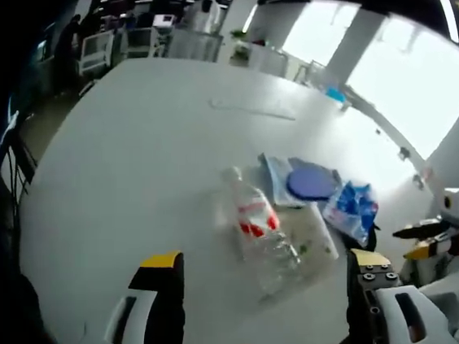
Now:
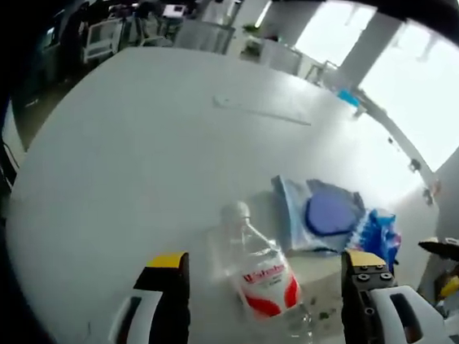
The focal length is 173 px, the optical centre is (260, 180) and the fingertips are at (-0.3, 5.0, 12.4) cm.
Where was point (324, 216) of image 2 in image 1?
[303, 185]
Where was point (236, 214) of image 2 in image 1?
[232, 175]
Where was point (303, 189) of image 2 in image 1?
[285, 165]
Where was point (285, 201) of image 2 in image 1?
[269, 173]
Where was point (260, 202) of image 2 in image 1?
[249, 175]
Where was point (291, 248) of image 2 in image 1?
[276, 204]
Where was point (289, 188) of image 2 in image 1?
[273, 163]
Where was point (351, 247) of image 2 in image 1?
[329, 208]
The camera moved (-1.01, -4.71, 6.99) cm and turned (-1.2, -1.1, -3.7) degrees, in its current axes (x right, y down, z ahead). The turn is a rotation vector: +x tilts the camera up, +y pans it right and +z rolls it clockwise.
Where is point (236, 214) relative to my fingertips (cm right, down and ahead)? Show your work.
Match in image 1: (232, 175)
Lens distortion: small
Corrected for the turn = (232, 175) rotated by (1.2, 1.1, 3.7) degrees = (236, 170)
Parallax in y = 170 - 214 = -44 px
Pixels from centre = 170 - 180 = -10 px
Depth = (focal length * move down - pixels from centre * move ahead) / parallax = (173 * (-4.71) - (-10) * 6.99) / (-44) = (-814.83 - (-69.9)) / (-44) = -744.93 / (-44) = 16.9 cm
Right of the camera ~ -2.4 cm
Down from the camera ~ 3.5 cm
Offset = (right, down, depth) - fingertips = (-2.4, 3.5, 16.9) - (-0.3, 5.0, 12.4) = (-2.1, -1.5, 4.5) cm
Between the fingers? no
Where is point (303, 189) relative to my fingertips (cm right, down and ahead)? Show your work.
Match in image 1: (285, 165)
Lens distortion: small
Corrected for the turn = (285, 165) rotated by (1.2, 1.1, 3.7) degrees = (289, 163)
Parallax in y = 163 - 189 = -26 px
Pixels from centre = 163 - 180 = -17 px
Depth = (focal length * move down - pixels from centre * move ahead) / parallax = (173 * (-4.71) - (-17) * 6.99) / (-26) = (-814.83 - (-118.83)) / (-26) = -696 / (-26) = 26.8 cm
Right of the camera = (x - centre x) * depth / focal length = (303 - 260) * 26.8 / 173 = 6.7 cm
Down from the camera = (y - centre y) * depth / focal length = (189 - 180) * 26.8 / 173 = 1.4 cm
Offset = (right, down, depth) - fingertips = (6.7, 1.4, 26.8) - (-0.3, 5.0, 12.4) = (7.0, -3.6, 14.4) cm
Between the fingers? no
